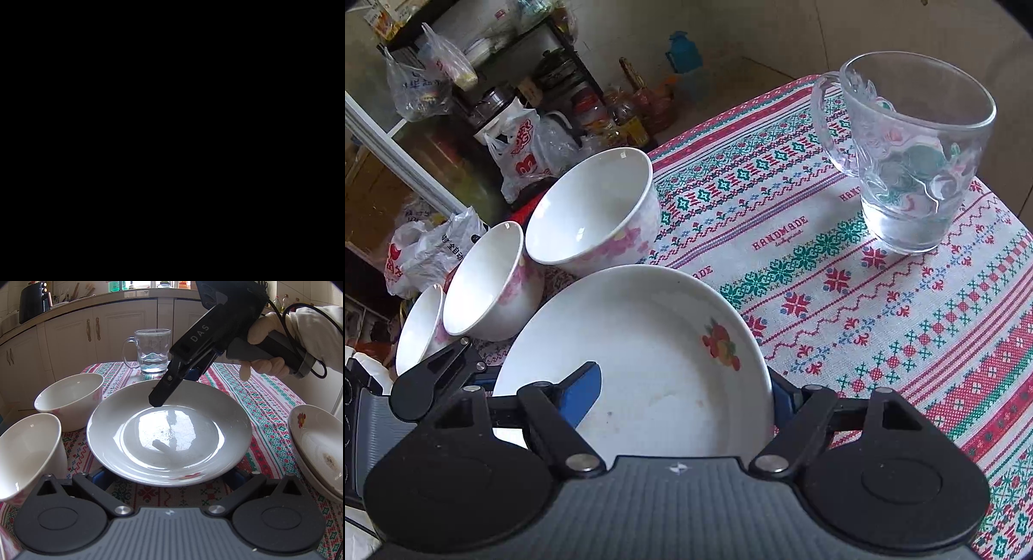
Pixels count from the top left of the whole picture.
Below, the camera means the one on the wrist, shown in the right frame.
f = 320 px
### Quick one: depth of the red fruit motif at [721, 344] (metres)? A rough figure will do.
0.14

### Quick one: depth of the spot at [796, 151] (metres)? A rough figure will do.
0.22

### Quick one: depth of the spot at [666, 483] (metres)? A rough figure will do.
0.05

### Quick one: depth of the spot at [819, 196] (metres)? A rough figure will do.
0.19

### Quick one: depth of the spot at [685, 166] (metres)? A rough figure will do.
0.26

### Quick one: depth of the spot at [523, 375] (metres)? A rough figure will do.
0.17

